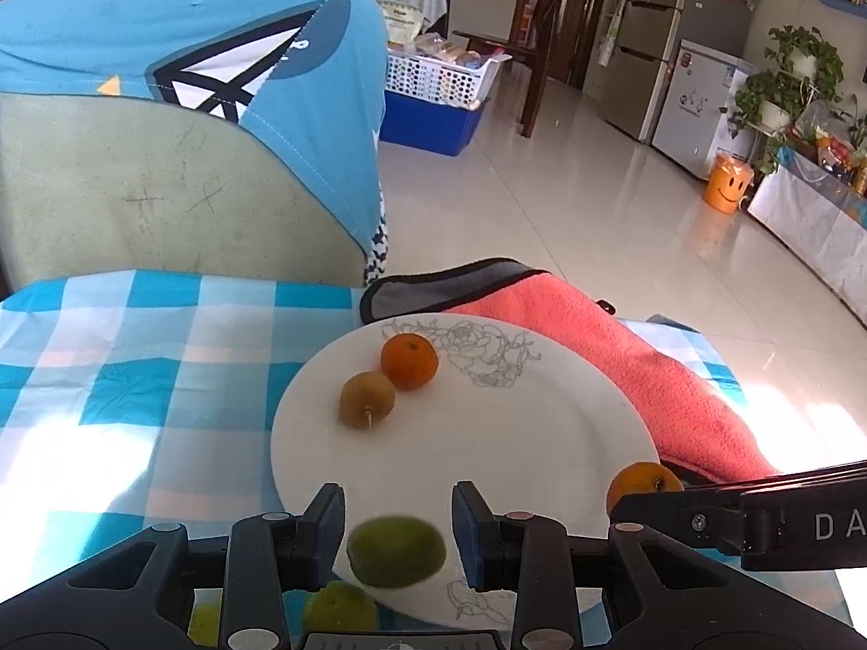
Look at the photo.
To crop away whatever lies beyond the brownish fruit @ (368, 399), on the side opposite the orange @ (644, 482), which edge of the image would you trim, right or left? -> Left
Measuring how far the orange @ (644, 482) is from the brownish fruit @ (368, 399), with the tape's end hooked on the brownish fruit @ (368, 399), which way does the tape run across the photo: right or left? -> Right
